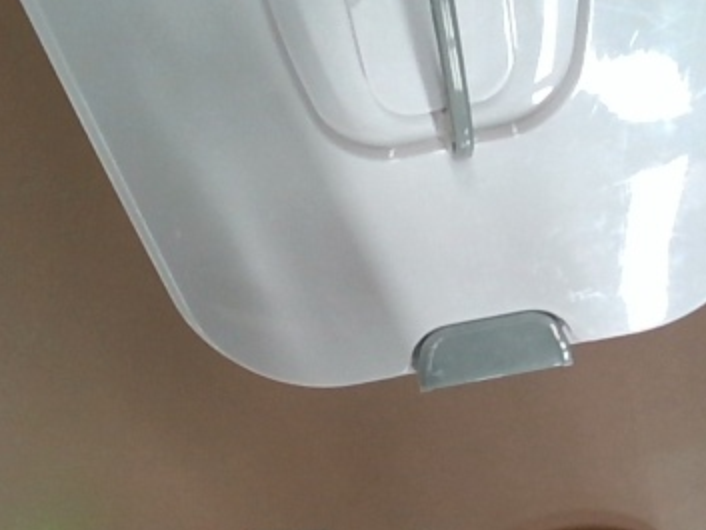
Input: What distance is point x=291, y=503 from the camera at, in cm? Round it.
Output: 59
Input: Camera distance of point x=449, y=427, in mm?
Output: 540
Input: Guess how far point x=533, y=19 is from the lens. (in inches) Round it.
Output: 10
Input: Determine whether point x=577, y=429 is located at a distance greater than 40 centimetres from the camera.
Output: Yes
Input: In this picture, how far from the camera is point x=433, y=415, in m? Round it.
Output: 0.53
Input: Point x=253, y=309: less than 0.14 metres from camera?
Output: No
